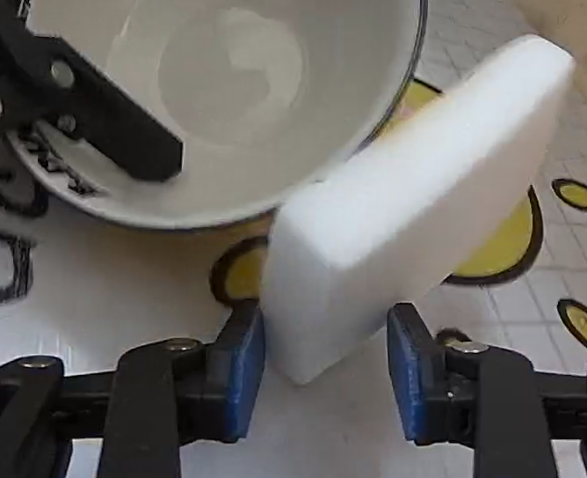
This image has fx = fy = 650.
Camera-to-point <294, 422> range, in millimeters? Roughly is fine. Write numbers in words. One hundred sixty-four millimetres
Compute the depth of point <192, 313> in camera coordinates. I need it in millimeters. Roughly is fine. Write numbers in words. One hundred seventy-three millimetres
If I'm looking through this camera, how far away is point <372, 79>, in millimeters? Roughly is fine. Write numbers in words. One hundred forty-eight millimetres
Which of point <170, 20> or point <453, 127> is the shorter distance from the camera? Point <453, 127>
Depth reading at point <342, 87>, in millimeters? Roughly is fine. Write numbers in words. One hundred sixty-four millimetres
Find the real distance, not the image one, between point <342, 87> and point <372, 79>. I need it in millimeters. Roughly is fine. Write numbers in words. Seventeen millimetres
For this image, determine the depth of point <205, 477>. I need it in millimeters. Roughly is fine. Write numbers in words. One hundred forty-five millimetres
